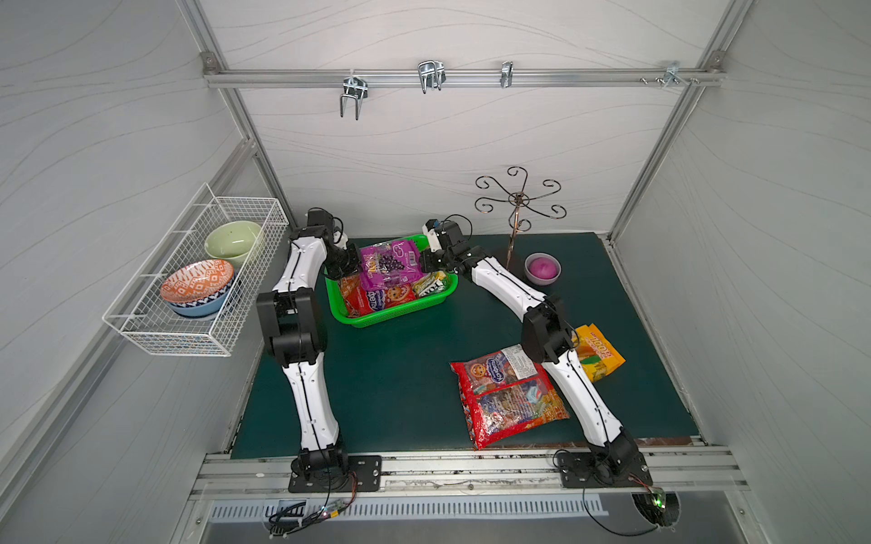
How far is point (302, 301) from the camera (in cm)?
56.6
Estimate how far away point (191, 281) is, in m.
0.642
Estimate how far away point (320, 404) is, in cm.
62.4
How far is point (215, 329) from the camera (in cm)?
56.5
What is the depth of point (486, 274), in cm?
75.3
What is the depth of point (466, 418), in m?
0.817
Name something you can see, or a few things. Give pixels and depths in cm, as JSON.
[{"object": "blue bowl", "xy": [203, 308], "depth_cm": 57.7}, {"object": "orange patterned bowl", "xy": [194, 279], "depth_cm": 64.8}]
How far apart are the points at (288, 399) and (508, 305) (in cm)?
47.2
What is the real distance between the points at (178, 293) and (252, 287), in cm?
12.0
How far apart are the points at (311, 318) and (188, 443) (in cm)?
46.4
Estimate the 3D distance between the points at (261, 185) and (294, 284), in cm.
60.7
